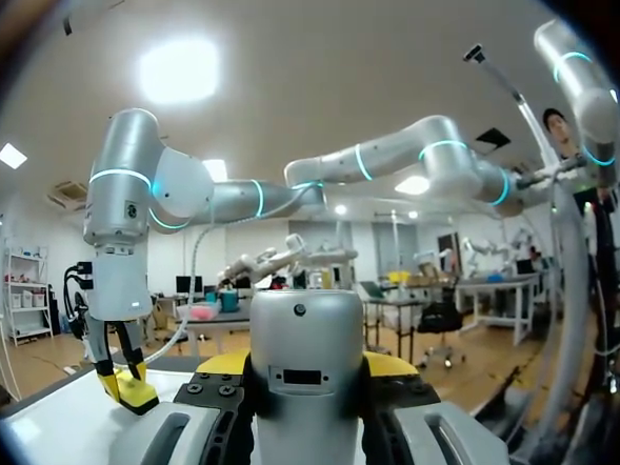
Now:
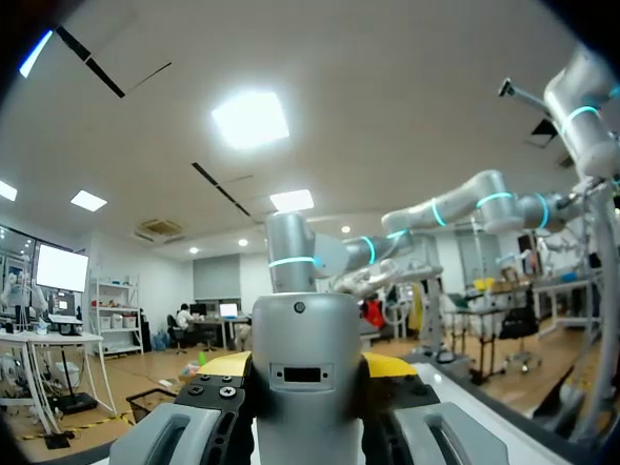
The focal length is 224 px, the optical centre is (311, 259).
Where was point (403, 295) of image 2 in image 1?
[312, 281]
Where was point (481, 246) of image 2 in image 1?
[399, 240]
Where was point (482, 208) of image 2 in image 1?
[427, 159]
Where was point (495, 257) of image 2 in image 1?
[412, 252]
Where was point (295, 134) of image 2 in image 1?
[220, 94]
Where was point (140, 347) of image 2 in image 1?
[49, 329]
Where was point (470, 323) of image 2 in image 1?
[383, 314]
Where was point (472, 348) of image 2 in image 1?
[387, 340]
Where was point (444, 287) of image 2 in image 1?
[356, 276]
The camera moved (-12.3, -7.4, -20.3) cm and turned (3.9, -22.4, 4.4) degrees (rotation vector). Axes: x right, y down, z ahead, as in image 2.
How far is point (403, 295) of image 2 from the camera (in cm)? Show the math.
Same point in image 1: (312, 281)
Lens distortion: too large to triangulate
Depth by eye ~ 438.2 cm
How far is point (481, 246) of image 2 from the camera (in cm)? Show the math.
Same point in image 1: (399, 240)
Lens distortion: too large to triangulate
Depth by eye ~ 375.9 cm
